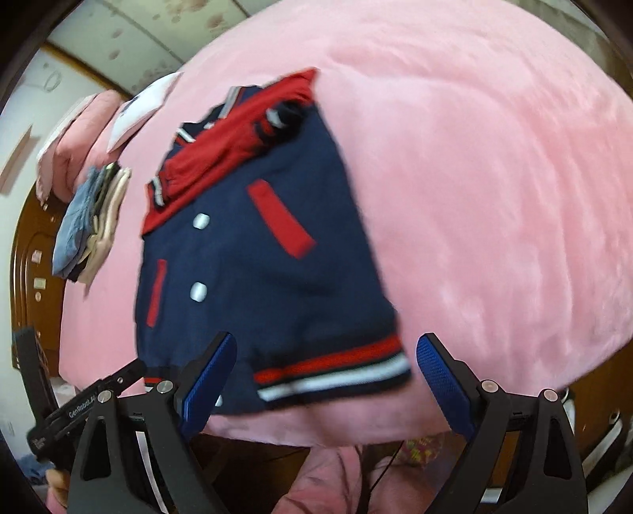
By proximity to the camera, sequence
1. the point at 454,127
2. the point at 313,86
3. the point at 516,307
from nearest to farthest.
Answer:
the point at 516,307 → the point at 454,127 → the point at 313,86

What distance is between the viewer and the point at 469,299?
0.15m

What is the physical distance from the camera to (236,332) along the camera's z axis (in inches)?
8.29

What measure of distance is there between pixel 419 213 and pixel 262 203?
0.15m

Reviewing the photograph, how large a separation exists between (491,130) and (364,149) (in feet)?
0.44

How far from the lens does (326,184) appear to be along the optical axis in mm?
215

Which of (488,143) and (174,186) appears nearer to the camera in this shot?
(488,143)

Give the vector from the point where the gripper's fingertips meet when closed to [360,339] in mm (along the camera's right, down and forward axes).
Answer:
(25, 13, 41)

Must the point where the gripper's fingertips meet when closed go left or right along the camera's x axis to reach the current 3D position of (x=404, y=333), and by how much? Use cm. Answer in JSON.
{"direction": "right", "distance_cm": 5.6}

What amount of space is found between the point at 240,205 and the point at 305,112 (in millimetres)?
139

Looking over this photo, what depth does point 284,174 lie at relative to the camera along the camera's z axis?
0.24 m

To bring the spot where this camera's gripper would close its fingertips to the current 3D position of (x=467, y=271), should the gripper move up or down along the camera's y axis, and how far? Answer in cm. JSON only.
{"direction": "up", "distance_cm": 3.6}

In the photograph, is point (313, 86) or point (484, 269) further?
point (313, 86)

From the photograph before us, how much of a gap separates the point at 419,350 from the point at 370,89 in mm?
288

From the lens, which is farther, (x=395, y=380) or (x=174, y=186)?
(x=174, y=186)

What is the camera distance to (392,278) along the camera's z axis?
175 millimetres

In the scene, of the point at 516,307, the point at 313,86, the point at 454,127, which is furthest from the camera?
the point at 313,86

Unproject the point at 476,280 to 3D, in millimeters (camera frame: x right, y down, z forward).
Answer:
(110, 7, 151)

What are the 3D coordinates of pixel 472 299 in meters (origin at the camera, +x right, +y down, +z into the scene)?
(0.105, 0.020, 0.149)

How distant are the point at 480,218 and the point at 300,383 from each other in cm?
19.3

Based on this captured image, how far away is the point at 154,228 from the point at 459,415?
1.441 feet

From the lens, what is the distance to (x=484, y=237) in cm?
15.5

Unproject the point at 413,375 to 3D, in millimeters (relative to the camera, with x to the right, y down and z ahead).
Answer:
(64, 74, 153)

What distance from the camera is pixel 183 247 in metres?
0.28

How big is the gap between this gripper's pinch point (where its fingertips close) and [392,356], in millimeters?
60

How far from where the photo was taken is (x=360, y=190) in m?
0.20

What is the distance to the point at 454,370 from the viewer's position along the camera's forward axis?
77 millimetres
